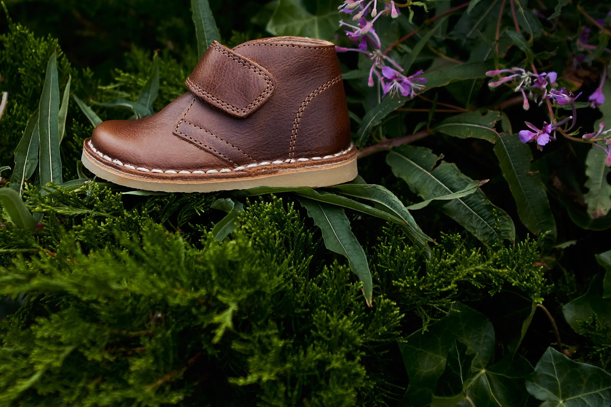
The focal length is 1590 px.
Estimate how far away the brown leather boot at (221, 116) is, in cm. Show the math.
Endpoints: (83, 144), (350, 132)
Actual size ~ 15.2 cm
Size in pixels = sqrt((350 - 83)**2 + (144 - 132)**2) = 267 px
Distance from the camera = focal length * actual size / size in pixels = 1590 * 15.2 / 267 = 90.5 cm
